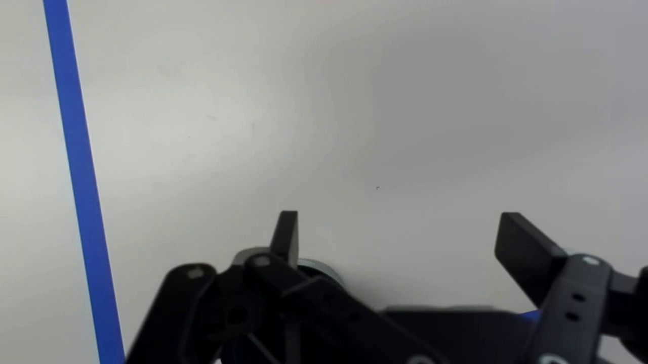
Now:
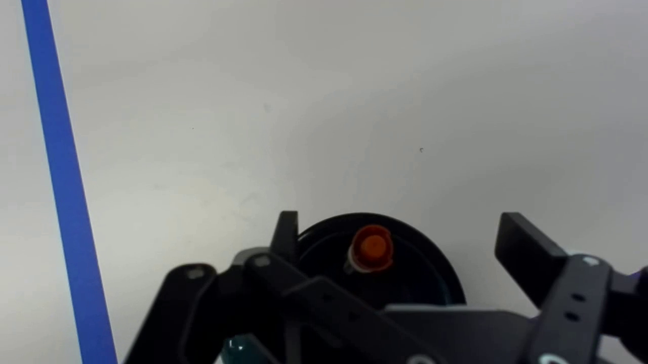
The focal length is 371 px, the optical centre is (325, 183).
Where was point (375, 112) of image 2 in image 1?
[347, 148]
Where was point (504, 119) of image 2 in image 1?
[454, 173]
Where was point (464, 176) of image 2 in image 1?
[408, 217]
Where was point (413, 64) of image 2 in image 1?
[389, 108]
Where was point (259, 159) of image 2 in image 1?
[242, 174]
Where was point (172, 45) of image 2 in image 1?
[178, 51]
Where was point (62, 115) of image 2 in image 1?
[76, 105]
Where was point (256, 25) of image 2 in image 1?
[256, 44]
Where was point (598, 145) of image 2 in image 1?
[525, 209]
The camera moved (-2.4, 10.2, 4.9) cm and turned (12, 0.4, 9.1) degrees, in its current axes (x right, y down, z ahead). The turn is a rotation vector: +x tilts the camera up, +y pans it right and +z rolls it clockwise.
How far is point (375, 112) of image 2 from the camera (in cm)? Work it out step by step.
Same point in image 1: (347, 148)
Lens distortion: small
Without the rotation = (347, 148) rotated by (-12, -0.4, -9.1) degrees = (345, 223)
Disparity in y = 223 - 112 = 111 px
Pixels from centre = 223 - 183 = 40 px
Depth = (focal length * move down - pixels from centre * move ahead) / disparity = (371 * 10.2 - 40 * 4.9) / 111 = (3784.2 - 196) / 111 = 3588.2 / 111 = 32.3 cm
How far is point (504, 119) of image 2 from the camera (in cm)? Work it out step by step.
Same point in image 1: (454, 173)
Lens distortion: small
Without the rotation = (454, 173) rotated by (-12, -0.4, -9.1) degrees = (455, 231)
Disparity in y = 231 - 119 = 112 px
Pixels from centre = 231 - 183 = 48 px
Depth = (focal length * move down - pixels from centre * move ahead) / disparity = (371 * 10.2 - 48 * 4.9) / 112 = (3784.2 - 235.2) / 112 = 3549 / 112 = 31.7 cm
